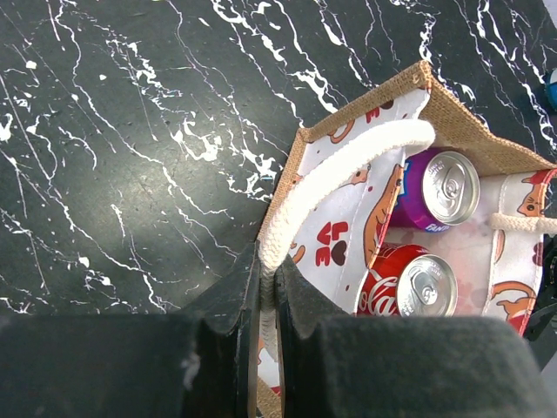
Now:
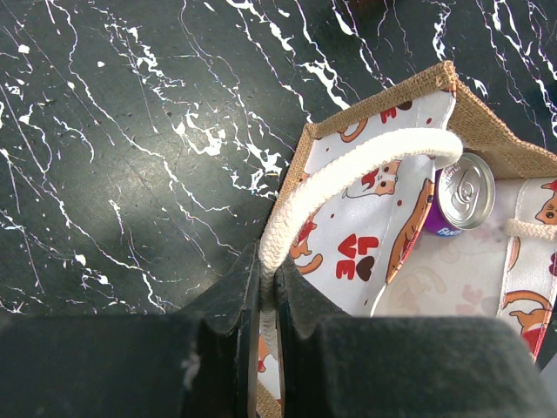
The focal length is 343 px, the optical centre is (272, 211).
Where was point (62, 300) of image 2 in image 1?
[66, 301]
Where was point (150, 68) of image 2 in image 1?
[149, 80]
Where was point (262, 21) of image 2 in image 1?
[254, 34]
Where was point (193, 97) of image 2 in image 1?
[190, 106]
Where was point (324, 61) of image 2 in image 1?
[314, 70]
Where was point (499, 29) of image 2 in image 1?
[483, 36]
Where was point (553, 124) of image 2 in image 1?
[542, 125]
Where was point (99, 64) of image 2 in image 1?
[101, 77]
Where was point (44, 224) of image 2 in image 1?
[50, 228]
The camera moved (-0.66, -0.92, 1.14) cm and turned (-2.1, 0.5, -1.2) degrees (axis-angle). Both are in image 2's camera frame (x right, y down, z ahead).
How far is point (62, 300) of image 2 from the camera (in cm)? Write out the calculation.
In image 1: (66, 301)
Lens distortion: small
With the camera's turn undone = (66, 301) rotated by (2.1, -0.5, 1.2) degrees = (62, 284)
Shift in y = 284 - 300 = -16 px
Pixels from centre = 284 - 211 = 73 px
Depth = (focal length * move down - pixels from centre * move ahead) / shift = (343 * (-0.92) - 73 * 1.14) / (-16) = (-315.56 - 83.22) / (-16) = -398.78 / (-16) = 24.9 cm
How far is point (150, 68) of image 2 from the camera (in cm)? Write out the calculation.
In image 1: (149, 80)
Lens distortion: small
With the camera's turn undone = (149, 80) rotated by (2.1, -0.5, 1.2) degrees = (147, 62)
Shift in y = 62 - 68 = -6 px, too small to triangulate
Depth by eye ~ 26.7 cm
